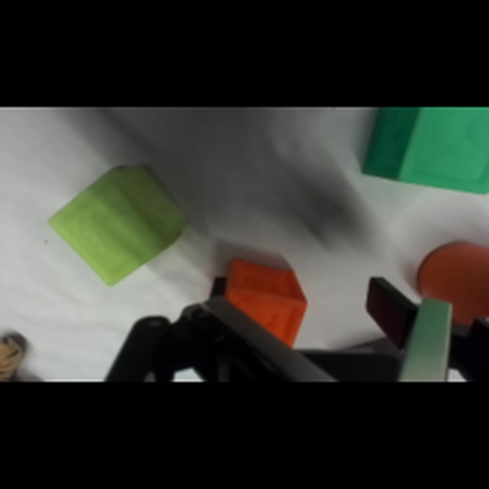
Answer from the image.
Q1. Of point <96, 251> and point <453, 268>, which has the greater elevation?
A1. point <96, 251>

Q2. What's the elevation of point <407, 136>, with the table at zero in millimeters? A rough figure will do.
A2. 49

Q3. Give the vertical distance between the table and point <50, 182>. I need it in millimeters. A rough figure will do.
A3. 0

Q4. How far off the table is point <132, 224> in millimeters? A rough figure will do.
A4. 50

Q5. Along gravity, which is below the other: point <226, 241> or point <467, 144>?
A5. point <226, 241>

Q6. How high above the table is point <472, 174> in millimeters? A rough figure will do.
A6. 56

